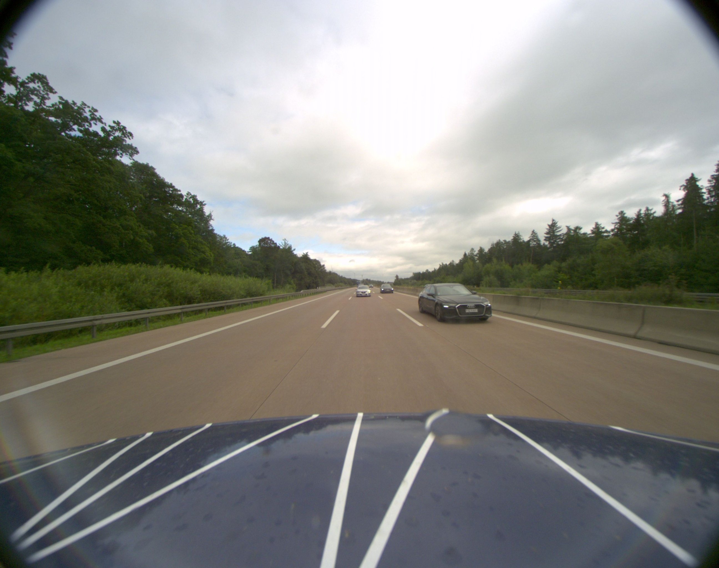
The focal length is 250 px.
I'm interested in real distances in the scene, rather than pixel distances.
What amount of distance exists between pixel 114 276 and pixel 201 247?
100ft

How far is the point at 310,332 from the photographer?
9.08 m

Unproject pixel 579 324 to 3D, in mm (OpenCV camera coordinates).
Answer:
(6727, 1172, 7758)

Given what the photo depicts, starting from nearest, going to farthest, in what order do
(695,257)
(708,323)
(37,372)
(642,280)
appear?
(708,323)
(37,372)
(695,257)
(642,280)

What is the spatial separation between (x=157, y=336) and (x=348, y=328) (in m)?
7.00

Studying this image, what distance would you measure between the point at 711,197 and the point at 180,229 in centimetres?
10147

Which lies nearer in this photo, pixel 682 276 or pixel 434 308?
pixel 434 308

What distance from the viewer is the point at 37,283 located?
1139 cm

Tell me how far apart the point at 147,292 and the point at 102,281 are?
2.65 metres

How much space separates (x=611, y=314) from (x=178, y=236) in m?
49.3

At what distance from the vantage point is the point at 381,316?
494 inches

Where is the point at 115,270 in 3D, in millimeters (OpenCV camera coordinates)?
(-16325, -1059, 16791)

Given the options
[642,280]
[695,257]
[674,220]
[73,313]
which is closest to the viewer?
[73,313]

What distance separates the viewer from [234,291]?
22494mm

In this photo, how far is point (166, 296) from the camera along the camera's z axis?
16747mm

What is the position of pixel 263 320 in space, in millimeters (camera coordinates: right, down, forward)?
(-4950, 1687, 12800)

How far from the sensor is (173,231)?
39.8 metres

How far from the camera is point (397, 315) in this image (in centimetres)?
1284

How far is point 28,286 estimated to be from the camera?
10948 mm

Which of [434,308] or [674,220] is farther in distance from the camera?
[674,220]

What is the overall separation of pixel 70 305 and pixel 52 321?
2653mm

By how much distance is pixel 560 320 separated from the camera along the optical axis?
8.54 metres

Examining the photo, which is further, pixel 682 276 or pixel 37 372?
pixel 682 276
